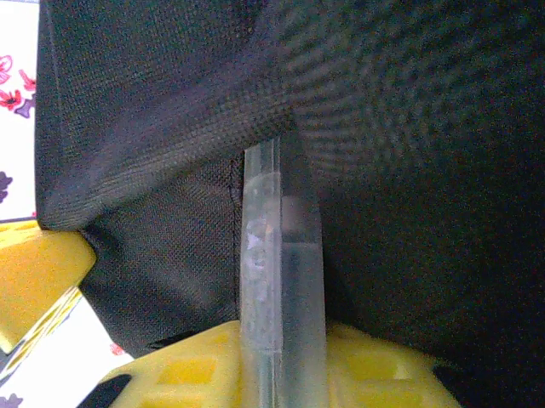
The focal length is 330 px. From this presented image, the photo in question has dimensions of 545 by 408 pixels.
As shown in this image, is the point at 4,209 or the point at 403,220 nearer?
the point at 403,220

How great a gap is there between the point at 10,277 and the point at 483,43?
0.443ft

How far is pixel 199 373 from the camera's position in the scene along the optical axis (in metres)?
0.070

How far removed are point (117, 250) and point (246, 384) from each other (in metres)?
0.085

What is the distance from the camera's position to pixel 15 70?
1.812 feet

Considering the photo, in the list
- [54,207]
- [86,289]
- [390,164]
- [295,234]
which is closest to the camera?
[390,164]

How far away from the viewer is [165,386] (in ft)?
0.198

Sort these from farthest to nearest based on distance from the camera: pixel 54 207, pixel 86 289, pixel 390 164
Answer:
pixel 86 289
pixel 54 207
pixel 390 164

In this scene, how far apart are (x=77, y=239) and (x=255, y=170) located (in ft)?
0.260

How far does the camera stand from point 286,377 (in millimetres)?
63

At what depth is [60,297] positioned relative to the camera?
0.375ft

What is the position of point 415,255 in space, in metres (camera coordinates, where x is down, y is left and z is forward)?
(0.009, -0.026, 0.061)

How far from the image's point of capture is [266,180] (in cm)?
7.6

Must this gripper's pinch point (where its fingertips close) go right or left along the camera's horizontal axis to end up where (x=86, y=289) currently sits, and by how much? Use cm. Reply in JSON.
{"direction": "left", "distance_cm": 8.1}

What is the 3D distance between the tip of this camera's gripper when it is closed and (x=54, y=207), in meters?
0.087

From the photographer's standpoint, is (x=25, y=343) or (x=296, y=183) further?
(x=25, y=343)

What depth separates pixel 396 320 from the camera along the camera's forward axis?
0.075m

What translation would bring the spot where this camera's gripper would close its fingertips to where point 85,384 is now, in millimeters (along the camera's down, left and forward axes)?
(279, 333, 480)

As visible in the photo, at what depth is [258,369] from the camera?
0.211 ft

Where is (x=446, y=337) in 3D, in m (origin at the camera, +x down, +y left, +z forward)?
(0.028, -0.036, 0.069)

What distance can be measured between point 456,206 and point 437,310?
2.6 centimetres

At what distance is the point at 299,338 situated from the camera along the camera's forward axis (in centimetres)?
6.6

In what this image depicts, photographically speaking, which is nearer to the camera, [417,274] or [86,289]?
[417,274]

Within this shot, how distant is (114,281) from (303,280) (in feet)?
0.312

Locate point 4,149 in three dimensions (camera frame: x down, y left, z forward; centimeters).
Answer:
(-9.3, 45.2, 54.9)

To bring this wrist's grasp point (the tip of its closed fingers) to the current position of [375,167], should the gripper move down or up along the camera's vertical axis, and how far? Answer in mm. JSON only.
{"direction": "up", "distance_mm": 42}
